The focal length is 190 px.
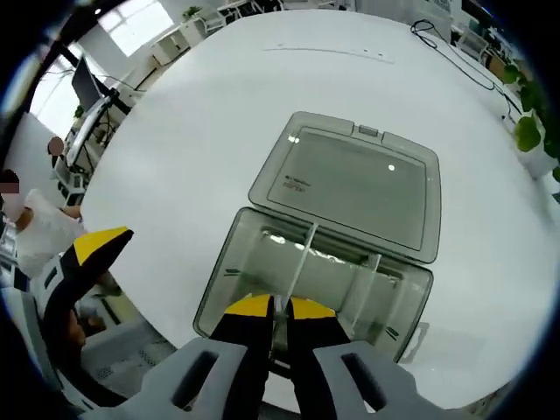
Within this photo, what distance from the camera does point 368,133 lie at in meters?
0.157

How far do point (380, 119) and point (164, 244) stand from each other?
1.056ft

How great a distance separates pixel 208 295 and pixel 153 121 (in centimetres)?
40.6

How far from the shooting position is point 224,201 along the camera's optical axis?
20.1 cm

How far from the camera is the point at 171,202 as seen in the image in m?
0.220

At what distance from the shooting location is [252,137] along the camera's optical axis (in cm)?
21.9

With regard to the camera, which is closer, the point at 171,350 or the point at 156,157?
the point at 171,350

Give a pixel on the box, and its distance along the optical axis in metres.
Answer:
(224, 279), 0.144 metres

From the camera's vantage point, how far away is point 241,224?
5.64 inches

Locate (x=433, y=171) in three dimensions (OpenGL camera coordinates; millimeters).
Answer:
(148, 42, -131)

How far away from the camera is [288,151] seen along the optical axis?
0.559 ft

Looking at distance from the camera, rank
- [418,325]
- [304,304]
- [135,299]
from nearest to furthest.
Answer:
1. [304,304]
2. [418,325]
3. [135,299]

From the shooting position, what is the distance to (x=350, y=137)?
0.535 feet

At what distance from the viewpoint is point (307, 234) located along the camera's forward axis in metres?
0.143

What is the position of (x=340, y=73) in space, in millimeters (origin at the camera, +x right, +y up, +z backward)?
(100, 234, -230)

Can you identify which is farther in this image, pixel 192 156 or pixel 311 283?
pixel 192 156

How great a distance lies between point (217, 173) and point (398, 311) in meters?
0.243

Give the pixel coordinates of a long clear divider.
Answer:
[298,259]

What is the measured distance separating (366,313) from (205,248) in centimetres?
17.6
